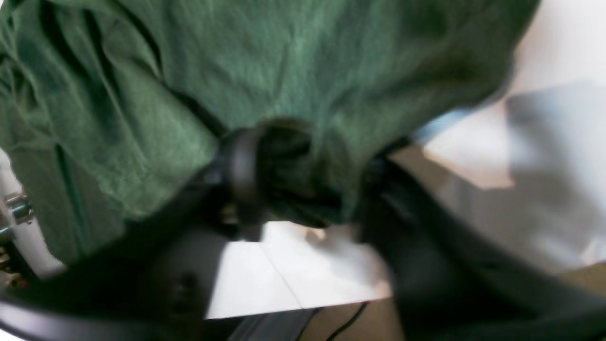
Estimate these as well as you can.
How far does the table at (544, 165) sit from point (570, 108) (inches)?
0.7 in

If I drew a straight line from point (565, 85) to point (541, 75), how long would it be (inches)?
0.3 in

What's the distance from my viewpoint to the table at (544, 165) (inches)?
3.3 in

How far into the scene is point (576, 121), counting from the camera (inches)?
3.0 in

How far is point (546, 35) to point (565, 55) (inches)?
0.3 in

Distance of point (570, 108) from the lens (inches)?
3.0 in

